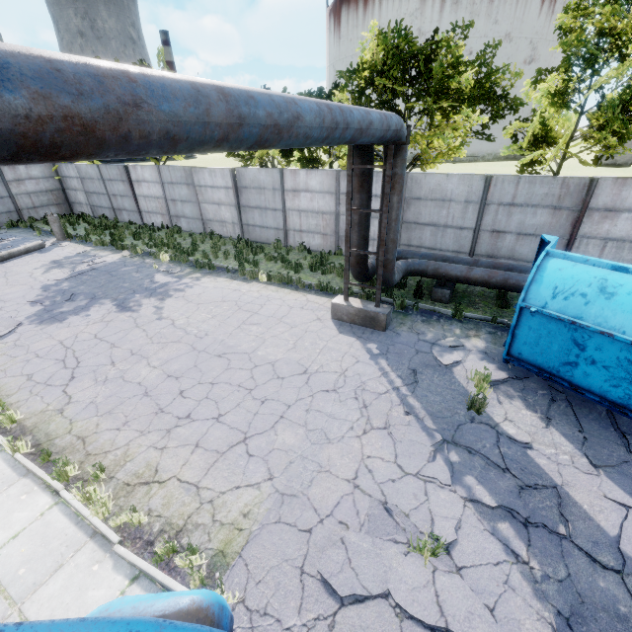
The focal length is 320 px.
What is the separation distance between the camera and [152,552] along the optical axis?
14.2ft

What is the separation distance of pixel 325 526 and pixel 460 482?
2.30 m

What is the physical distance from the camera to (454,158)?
216ft

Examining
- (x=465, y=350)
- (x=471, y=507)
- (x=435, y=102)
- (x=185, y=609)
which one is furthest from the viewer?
(x=435, y=102)

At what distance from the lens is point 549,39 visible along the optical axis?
194 ft

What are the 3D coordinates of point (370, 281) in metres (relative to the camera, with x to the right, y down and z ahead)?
(2.09, -1.30, 12.05)

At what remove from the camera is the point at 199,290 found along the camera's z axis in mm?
11906

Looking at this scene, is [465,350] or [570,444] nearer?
[570,444]

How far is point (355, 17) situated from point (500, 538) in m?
86.7

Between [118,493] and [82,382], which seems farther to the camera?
[82,382]

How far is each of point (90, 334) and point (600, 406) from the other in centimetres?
1287

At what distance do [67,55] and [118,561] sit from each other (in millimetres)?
5521

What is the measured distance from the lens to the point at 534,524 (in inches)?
179

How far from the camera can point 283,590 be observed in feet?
12.9

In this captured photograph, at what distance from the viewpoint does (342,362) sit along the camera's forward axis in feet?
26.0

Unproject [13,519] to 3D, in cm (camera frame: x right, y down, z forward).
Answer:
(-455, 306, 475)

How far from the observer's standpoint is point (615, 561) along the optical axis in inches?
162

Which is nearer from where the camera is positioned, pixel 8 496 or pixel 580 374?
pixel 8 496

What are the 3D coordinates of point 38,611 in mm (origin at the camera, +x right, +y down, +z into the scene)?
(-3349, 3563, 3807)

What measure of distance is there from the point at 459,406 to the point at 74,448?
749 centimetres

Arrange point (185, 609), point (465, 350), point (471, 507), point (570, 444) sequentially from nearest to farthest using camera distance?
point (185, 609)
point (471, 507)
point (570, 444)
point (465, 350)

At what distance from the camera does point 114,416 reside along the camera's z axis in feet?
21.4

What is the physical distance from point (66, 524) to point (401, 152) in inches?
374
